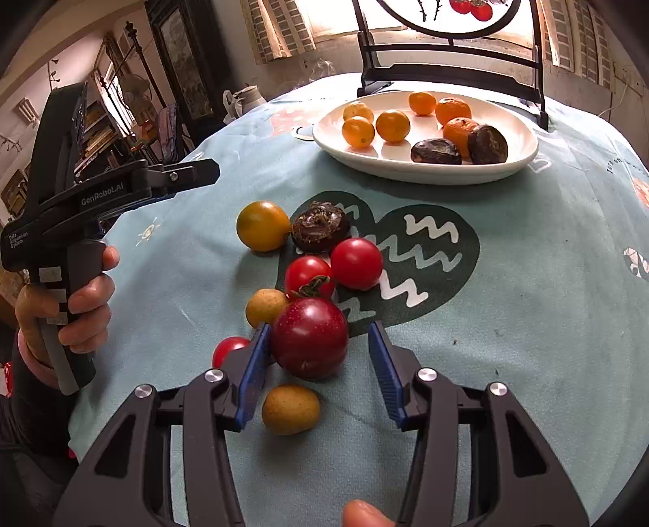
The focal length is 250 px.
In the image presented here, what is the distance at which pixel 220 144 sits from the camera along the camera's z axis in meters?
0.365

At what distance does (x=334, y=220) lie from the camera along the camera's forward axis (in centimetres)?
16.7

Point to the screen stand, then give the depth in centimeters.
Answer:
(446, 76), 32.4 centimeters

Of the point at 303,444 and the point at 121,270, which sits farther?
the point at 121,270

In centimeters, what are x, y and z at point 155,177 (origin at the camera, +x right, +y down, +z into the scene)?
(-8.5, -4.5, 10.2)

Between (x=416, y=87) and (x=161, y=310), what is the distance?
56.3 cm

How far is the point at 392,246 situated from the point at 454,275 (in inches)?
1.83

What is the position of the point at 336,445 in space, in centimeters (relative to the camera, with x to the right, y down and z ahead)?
(0.7, 8.6, 9.6)

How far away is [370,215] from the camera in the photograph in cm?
18.5

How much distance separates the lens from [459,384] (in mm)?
99

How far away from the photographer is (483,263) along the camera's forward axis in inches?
5.25

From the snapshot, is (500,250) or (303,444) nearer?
(303,444)

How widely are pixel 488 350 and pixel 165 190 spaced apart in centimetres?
19.9

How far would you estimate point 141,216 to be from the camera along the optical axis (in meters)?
0.311

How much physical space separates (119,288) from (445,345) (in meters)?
0.317

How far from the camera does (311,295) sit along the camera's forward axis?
0.426ft

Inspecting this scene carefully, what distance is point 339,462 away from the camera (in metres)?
0.090

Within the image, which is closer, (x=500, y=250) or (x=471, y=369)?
(x=471, y=369)
